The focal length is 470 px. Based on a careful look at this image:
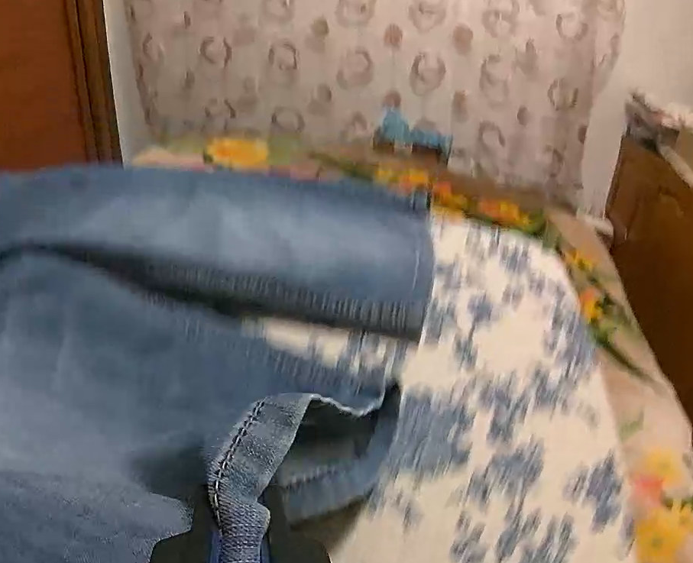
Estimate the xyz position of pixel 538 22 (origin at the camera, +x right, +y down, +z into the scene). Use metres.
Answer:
(0.887, -1.156, 1.781)

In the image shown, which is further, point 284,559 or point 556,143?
point 556,143

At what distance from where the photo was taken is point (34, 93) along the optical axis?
1035 millimetres

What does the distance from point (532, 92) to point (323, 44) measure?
936 mm

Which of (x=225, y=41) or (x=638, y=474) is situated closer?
(x=638, y=474)

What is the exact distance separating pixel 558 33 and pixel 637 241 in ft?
3.02

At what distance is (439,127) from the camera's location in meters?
2.13

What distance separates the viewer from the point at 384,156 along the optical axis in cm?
159.4

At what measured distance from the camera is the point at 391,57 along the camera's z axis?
79.42 inches

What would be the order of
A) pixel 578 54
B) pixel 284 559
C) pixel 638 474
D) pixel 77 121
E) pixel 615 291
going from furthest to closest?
pixel 578 54, pixel 77 121, pixel 615 291, pixel 638 474, pixel 284 559

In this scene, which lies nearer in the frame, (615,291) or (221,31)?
(615,291)

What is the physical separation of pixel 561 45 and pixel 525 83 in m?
0.27

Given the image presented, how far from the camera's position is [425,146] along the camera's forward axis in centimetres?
200.7

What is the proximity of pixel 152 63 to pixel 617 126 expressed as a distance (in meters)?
2.21

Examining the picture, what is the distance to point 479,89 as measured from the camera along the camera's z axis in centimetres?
201.1

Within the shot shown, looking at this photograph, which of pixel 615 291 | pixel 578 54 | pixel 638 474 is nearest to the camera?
pixel 638 474

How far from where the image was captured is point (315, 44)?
2022 mm

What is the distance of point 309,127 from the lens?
222.3cm

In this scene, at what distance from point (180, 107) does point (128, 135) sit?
0.30 m

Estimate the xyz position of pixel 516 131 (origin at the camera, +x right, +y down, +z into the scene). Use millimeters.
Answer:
(794, -701, 2050)

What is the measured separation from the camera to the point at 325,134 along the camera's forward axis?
2.23 m

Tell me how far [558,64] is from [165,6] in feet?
5.83

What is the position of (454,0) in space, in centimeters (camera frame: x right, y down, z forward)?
(53.2, -124.3, 183.3)
